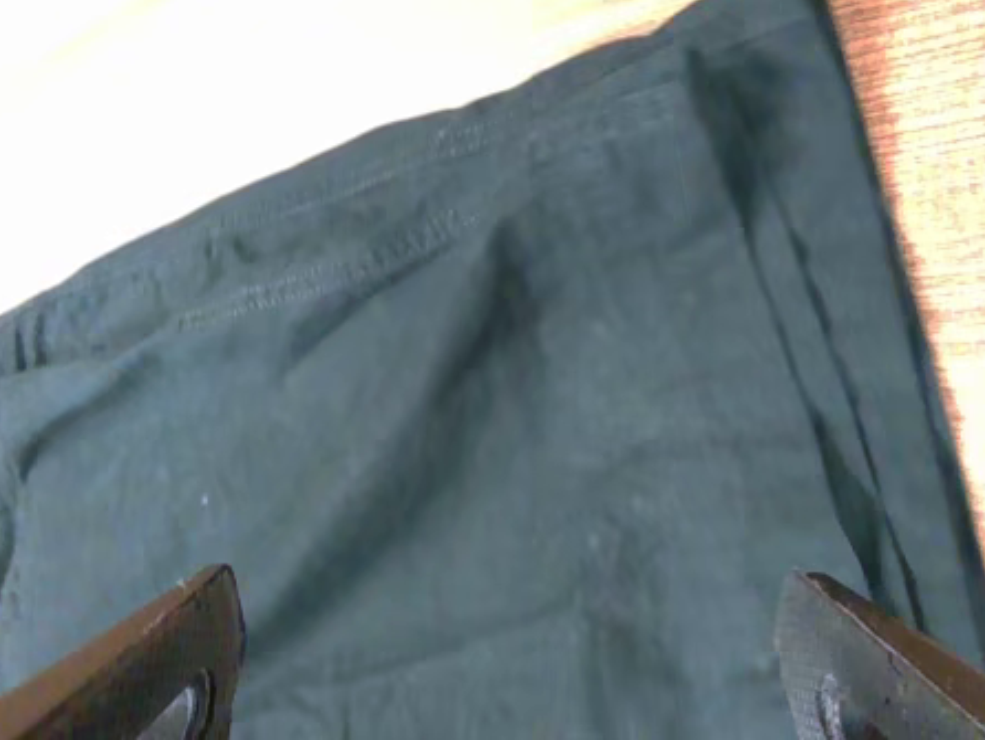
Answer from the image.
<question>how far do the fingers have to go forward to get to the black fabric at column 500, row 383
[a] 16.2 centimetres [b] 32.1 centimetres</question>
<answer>[a] 16.2 centimetres</answer>
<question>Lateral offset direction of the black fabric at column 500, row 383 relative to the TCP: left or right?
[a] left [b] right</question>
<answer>[a] left</answer>
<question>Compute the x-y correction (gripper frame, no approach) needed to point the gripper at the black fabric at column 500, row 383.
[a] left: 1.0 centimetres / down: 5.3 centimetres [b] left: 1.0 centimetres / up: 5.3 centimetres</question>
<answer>[a] left: 1.0 centimetres / down: 5.3 centimetres</answer>
